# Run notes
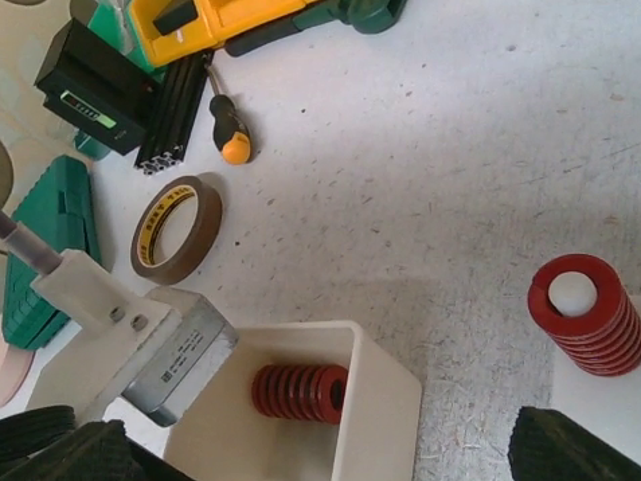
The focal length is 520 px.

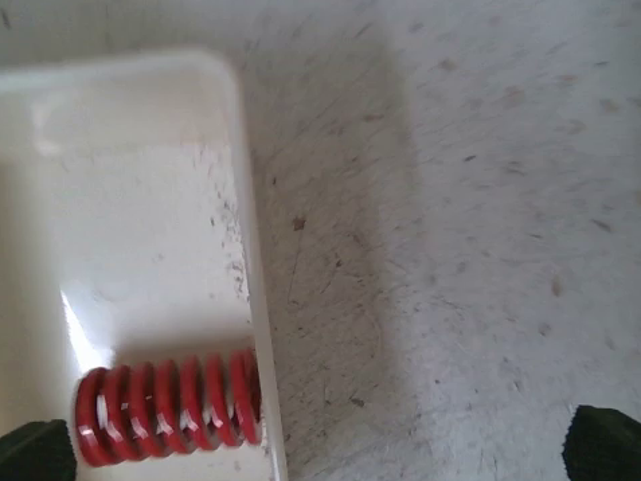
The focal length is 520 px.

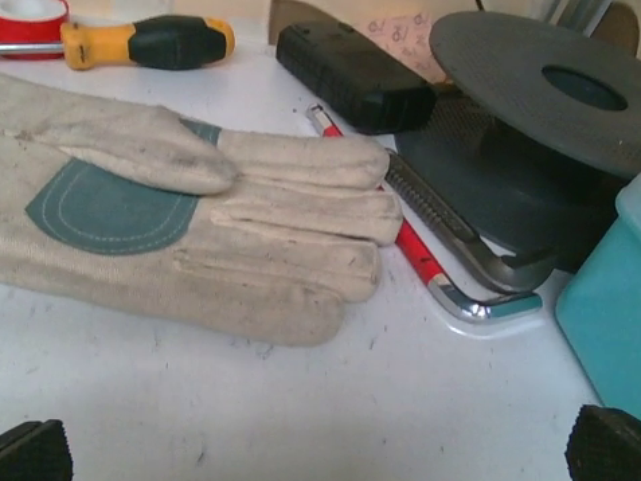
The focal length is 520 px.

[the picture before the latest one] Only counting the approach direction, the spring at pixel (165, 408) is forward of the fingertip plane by 43 mm.
